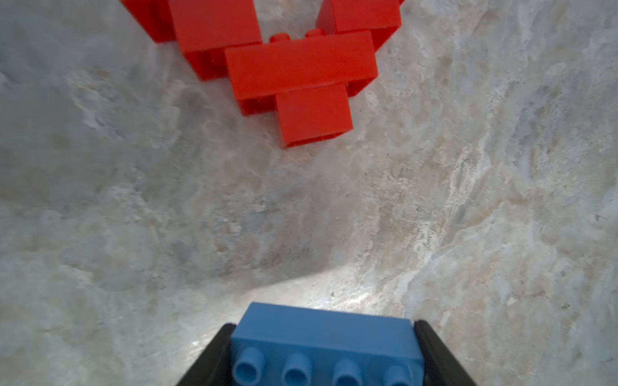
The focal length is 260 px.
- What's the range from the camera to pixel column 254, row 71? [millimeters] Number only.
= 105
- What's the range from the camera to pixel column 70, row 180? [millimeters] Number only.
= 126
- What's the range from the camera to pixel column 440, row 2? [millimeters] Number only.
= 149
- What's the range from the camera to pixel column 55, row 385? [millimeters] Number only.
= 132
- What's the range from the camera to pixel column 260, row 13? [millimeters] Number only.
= 133
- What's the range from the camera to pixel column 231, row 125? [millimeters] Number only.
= 136
